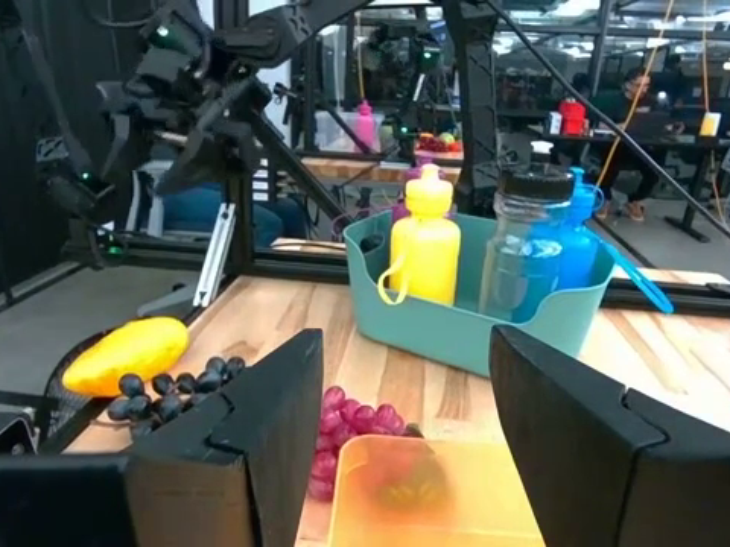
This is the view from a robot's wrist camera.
Comparing the spot at pixel (720, 248) and the spot at pixel (180, 72), the more distant object is the spot at pixel (720, 248).
Weighing the spot at pixel (627, 189) against the spot at pixel (453, 32) for camera distance, the nearer is the spot at pixel (453, 32).
The camera is separated from the spot at pixel (35, 341) by 2.104m.
The spot at pixel (126, 365) lies at roughly 0.441m from the camera.
In this image, the depth of the spot at pixel (298, 265) is roughly 0.744m.
